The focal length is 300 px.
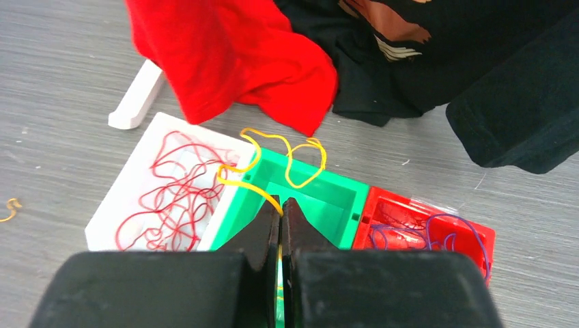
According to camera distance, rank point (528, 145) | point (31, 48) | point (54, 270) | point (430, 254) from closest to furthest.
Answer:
1. point (430, 254)
2. point (528, 145)
3. point (54, 270)
4. point (31, 48)

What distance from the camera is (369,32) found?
1.309ft

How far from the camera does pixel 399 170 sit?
14.72 inches

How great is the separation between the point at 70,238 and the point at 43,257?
0.04 meters

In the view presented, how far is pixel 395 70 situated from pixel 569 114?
0.23m

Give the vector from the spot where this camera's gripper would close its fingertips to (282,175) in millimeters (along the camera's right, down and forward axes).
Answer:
(-1, -9, 179)

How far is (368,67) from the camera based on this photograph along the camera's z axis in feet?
1.36

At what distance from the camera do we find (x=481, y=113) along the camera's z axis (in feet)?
0.65

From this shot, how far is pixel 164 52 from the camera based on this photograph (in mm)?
208

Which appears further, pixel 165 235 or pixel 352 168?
pixel 352 168

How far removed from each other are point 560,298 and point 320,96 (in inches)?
13.95

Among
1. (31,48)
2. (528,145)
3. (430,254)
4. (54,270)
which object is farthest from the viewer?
(31,48)

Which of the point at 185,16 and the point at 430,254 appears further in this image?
the point at 185,16

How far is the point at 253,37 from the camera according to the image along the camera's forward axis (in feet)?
1.36

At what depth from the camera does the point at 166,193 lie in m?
0.36

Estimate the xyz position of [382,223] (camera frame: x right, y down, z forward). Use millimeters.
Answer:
(113, 65, 343)

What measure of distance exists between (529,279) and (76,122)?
60.6 cm

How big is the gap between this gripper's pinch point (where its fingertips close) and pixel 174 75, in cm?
14.3

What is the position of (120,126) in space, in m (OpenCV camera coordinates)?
(-0.217, -0.054, 0.386)

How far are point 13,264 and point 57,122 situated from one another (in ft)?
0.63

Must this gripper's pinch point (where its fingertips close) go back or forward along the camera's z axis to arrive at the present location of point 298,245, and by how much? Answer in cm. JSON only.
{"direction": "back", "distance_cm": 6.5}

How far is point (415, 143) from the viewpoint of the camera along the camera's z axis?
0.39 m

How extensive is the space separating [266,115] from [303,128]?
0.06 m

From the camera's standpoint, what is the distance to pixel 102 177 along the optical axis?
38.5 centimetres

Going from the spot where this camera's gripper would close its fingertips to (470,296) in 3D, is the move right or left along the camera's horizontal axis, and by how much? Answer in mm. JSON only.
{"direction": "right", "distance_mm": 23}

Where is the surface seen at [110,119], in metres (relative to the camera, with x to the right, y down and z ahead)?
(-0.231, -0.063, 0.385)

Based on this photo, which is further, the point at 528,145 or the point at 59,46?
the point at 59,46
